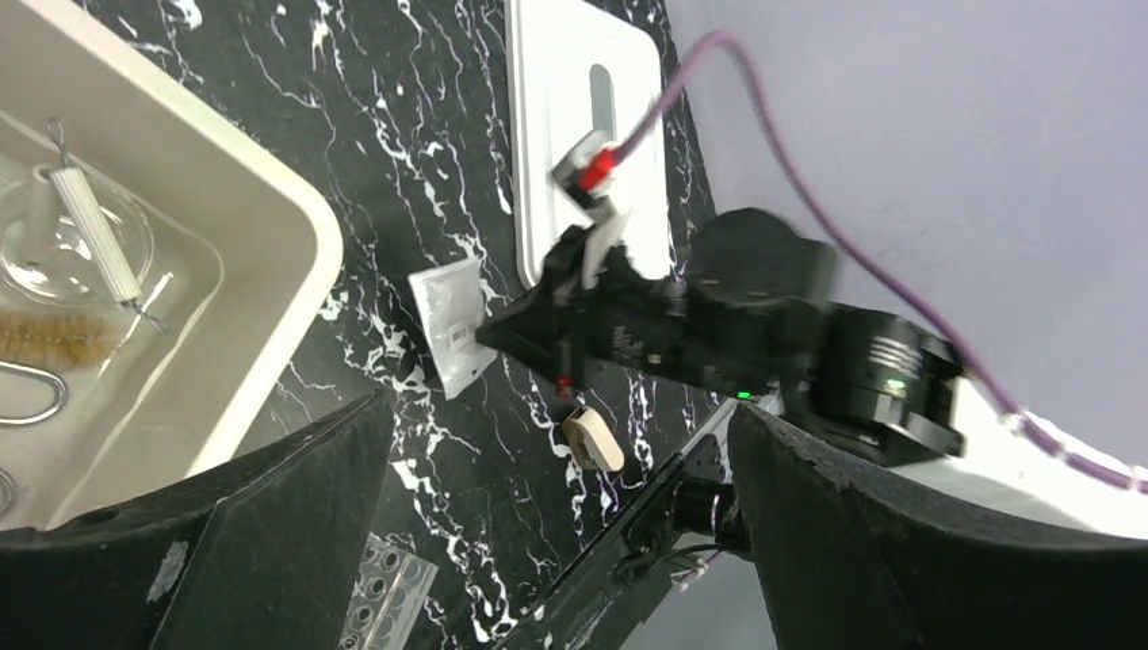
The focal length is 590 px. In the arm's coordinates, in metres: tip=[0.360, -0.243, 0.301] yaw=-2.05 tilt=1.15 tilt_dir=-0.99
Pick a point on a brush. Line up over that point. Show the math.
Brush: pixel (49, 341)
Spot straight below the gripper: (208, 374)
Gap right in the picture ≈ -0.073 m
Gap up in the picture ≈ 0.019 m
Picture right, in the arm's axes = (cos(yaw), sin(yaw)) = (cos(-2.05), sin(-2.05)) = (-0.461, -0.887)
Picture up, in the arm's axes = (-sin(yaw), cos(yaw)) = (0.887, -0.461)
Move = gap right × picture right + gap up × picture up = -0.073 × (-0.461, -0.887) + 0.019 × (0.887, -0.461) = (0.051, 0.056) m
New position = tip + move = (0.360, -0.243) + (0.051, 0.056) = (0.411, -0.187) m
Distance to move = √(0.051² + 0.056²) = 0.076 m
Lined up before the move (within 0.02 m)? 0.076 ≥ 0.02, so no
